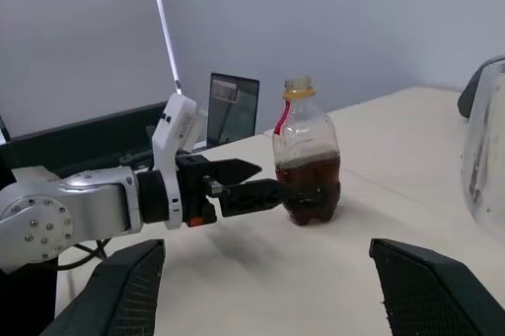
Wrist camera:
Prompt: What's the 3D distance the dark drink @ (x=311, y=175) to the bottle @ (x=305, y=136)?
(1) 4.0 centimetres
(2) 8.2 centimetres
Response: 1

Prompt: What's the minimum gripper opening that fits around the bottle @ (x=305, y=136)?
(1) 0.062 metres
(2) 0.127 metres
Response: 1

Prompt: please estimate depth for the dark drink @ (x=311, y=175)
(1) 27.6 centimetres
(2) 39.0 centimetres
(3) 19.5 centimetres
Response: 2

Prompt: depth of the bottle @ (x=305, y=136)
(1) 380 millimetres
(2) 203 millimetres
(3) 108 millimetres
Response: 1

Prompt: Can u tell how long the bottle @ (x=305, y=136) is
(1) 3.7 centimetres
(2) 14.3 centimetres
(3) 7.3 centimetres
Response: 2

